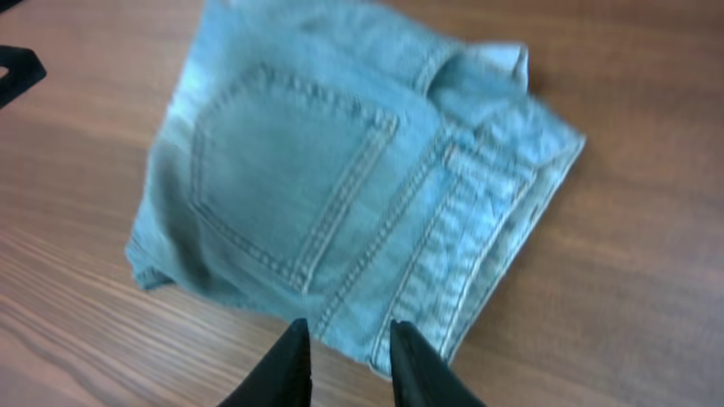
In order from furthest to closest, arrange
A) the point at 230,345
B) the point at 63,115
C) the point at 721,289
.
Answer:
the point at 63,115 → the point at 230,345 → the point at 721,289

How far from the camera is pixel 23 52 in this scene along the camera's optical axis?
0.619 feet

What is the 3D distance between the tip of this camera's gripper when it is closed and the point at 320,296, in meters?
0.16

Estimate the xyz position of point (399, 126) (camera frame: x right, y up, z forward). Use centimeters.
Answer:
(2.6, 4.9, 23.4)

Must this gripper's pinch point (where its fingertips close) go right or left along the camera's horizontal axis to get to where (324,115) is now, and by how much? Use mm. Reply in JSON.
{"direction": "left", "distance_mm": 23}

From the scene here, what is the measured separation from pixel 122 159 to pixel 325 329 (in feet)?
0.85

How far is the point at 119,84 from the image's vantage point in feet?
1.14

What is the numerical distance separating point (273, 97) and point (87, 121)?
0.23 m

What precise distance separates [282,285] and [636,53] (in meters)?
0.28

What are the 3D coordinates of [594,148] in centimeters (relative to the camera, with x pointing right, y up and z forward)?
(15.5, 3.5, 23.9)

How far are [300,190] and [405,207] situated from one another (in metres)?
0.07

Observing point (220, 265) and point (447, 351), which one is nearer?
point (447, 351)

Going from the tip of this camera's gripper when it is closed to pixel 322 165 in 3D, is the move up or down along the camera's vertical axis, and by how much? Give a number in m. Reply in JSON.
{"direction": "up", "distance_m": 0.060}

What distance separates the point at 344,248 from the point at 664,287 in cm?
20.4

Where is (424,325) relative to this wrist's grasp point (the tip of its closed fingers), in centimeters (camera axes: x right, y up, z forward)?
(4.2, -4.2, 13.6)

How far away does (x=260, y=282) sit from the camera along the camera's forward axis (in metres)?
0.25

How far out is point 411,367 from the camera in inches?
2.67

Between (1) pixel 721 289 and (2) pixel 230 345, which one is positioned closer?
(1) pixel 721 289

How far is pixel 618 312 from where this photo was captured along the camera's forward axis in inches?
9.30

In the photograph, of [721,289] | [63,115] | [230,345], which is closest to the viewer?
[721,289]

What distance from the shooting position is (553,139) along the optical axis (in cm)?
20.7

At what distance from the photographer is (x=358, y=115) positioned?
241 mm

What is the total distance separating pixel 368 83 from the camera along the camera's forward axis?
0.24 m

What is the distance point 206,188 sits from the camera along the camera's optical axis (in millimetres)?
259

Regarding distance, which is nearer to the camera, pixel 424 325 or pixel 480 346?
pixel 424 325

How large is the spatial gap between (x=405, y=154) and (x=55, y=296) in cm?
38.8

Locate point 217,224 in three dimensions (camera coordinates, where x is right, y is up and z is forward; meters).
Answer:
(-0.099, -0.015, 0.257)
